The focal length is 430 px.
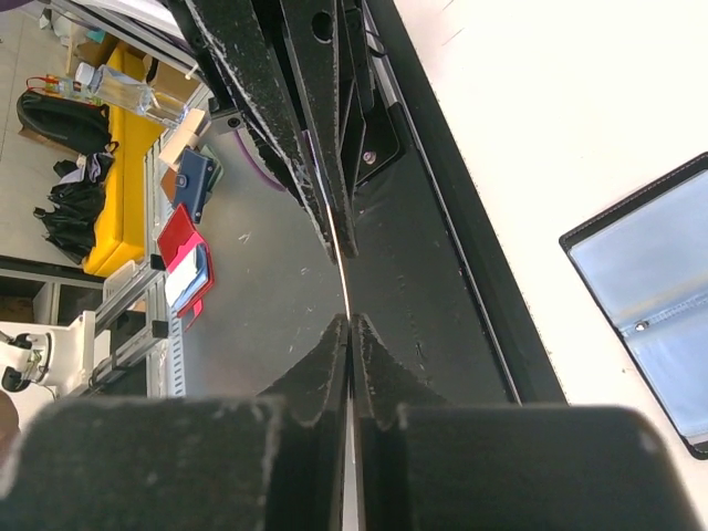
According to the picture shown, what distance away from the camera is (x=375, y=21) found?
50.8 cm

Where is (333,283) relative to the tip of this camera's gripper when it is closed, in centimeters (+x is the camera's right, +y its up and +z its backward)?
(-2.2, 0.4, -31.3)

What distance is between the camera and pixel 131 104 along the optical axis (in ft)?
2.489

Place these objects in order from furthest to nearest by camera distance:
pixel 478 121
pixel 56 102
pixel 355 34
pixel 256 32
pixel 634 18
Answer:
pixel 56 102 → pixel 478 121 → pixel 634 18 → pixel 355 34 → pixel 256 32

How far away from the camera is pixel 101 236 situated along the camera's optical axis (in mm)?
2230

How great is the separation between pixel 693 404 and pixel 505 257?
6.01 inches

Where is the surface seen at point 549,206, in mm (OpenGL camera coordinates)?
(148, 50, -328)

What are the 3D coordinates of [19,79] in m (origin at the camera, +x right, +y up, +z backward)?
(-1.979, 1.132, -2.521)

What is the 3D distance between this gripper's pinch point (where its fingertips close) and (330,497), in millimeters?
91

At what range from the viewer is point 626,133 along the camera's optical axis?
0.301 meters

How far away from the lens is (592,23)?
0.332m

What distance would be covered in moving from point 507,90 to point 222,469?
0.407 meters

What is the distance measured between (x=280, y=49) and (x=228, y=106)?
6.4 centimetres

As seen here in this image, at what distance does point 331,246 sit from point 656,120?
0.266 metres

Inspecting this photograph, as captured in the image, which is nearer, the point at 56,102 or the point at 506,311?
the point at 506,311

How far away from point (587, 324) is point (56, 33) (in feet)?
12.020

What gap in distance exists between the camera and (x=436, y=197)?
0.399 m

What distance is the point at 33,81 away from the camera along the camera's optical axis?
2.526 m

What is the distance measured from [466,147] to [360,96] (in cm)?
22.0

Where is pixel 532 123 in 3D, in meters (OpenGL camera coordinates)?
(0.145, 0.121, -0.350)

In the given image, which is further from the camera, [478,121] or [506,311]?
[478,121]

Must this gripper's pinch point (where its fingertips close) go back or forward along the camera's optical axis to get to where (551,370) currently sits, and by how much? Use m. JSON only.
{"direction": "forward", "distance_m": 0.157}

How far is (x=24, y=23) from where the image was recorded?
2.689m

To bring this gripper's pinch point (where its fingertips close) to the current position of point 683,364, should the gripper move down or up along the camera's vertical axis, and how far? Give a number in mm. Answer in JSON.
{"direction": "down", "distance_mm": 37}

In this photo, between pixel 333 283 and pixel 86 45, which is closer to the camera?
pixel 333 283

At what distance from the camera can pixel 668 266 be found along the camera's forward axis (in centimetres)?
26.4

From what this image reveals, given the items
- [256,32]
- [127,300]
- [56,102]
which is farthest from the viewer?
[56,102]
